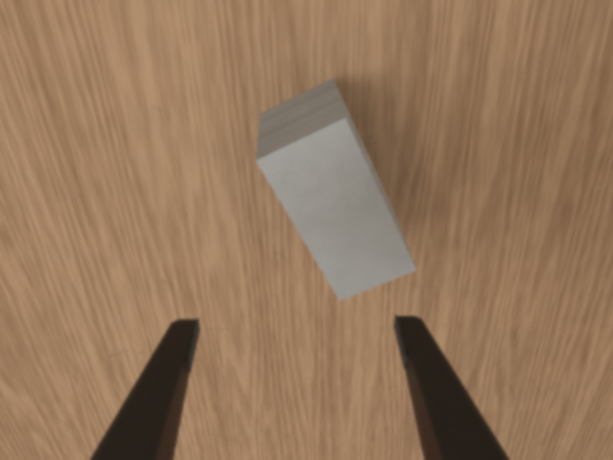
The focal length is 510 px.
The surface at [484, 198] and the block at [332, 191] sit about 9.9 cm from each other.
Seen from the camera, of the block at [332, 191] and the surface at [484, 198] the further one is the surface at [484, 198].
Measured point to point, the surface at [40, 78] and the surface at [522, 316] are 27.3 cm apart.
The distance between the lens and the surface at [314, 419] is 33.6 cm.
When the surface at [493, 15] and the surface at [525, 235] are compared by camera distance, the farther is the surface at [525, 235].
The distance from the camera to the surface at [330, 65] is 21.4 cm.
